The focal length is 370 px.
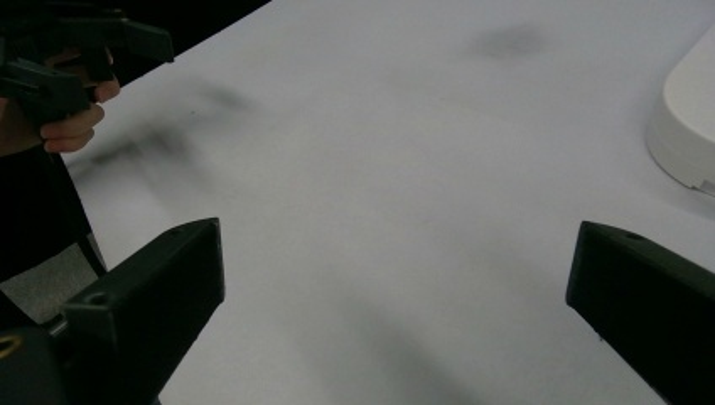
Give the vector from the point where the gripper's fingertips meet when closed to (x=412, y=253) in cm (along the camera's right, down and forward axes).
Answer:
(2.1, 2.1, 8.5)

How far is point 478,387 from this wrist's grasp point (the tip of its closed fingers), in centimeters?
8.6

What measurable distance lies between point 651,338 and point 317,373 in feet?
0.442

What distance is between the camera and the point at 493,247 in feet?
0.609

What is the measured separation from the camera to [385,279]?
191 millimetres

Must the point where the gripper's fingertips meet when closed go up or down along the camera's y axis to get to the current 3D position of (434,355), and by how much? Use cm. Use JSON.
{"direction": "down", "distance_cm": 6.0}

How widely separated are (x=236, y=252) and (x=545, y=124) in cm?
21.3

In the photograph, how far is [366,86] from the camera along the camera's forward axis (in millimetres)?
322

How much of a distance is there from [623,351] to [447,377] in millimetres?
88

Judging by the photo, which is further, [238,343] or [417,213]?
[417,213]

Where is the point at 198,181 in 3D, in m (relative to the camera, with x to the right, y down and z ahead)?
(-0.130, -0.017, 0.300)

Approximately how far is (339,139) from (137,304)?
23.3 centimetres

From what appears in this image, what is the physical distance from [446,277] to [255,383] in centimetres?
10.5

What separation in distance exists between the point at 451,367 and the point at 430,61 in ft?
0.837

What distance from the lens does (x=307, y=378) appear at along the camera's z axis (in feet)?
0.554

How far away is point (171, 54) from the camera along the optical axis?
1.003ft

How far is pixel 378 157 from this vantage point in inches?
10.09

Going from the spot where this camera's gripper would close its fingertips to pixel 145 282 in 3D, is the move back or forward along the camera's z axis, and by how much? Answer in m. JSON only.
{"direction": "back", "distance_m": 0.049}

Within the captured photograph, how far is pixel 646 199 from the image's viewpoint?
17.8 centimetres

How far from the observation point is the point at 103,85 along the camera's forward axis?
31.9cm

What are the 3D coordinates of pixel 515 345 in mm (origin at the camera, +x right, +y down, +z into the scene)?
(66, 60, 153)

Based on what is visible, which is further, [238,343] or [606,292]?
[238,343]

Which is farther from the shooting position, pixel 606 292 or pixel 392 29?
pixel 392 29

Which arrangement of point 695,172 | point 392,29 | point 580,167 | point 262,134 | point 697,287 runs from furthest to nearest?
1. point 392,29
2. point 262,134
3. point 580,167
4. point 695,172
5. point 697,287

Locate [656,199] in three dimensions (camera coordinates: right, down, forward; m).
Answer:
(0.146, -0.001, 0.177)

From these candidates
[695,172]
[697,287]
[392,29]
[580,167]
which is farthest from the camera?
[392,29]

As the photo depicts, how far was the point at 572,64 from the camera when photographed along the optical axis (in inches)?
10.31
